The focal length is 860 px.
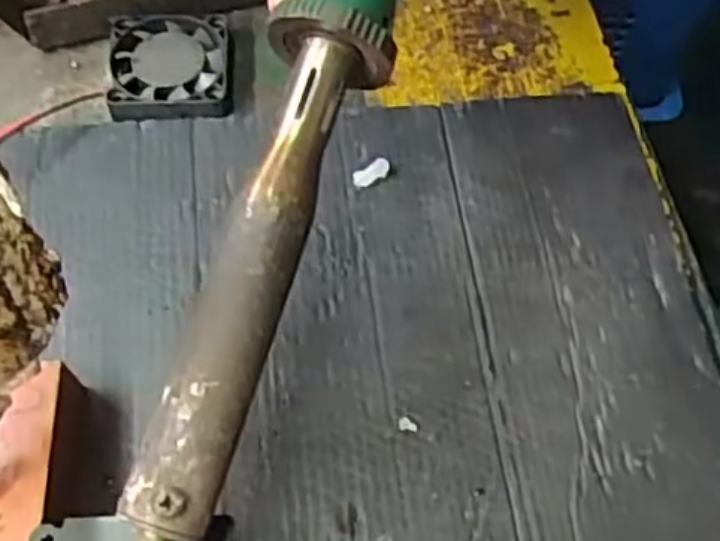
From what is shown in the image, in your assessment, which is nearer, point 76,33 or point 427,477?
point 427,477

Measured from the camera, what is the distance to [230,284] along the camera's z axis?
195 mm

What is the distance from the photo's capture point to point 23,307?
0.645ft

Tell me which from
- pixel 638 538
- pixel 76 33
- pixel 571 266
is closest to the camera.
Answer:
pixel 638 538

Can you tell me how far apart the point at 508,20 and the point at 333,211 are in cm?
10.7

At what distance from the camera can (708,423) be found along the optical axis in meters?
0.241

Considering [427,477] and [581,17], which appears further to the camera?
[581,17]

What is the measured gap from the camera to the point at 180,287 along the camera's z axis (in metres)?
0.258

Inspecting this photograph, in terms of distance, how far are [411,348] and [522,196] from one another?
2.51 inches

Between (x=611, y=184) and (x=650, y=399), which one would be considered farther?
(x=611, y=184)

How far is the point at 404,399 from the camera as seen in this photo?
24.4cm

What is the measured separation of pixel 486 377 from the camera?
24.8 cm

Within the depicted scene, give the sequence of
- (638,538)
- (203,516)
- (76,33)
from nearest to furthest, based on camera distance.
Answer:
(203,516)
(638,538)
(76,33)

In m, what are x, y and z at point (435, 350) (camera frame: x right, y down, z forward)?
(0.022, 0.023, 0.251)

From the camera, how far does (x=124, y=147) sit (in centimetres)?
28.4

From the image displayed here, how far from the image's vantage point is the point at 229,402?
0.190 metres

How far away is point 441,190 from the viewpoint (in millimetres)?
275

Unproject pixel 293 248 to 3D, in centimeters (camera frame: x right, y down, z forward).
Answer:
(-1.6, -0.5, 20.0)

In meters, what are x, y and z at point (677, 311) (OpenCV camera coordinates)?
(0.095, 0.012, 0.256)

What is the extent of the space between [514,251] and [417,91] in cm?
7.3

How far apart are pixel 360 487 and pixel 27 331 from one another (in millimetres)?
96

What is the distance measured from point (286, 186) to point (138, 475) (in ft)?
0.239

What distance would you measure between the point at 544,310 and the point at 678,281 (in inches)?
1.73
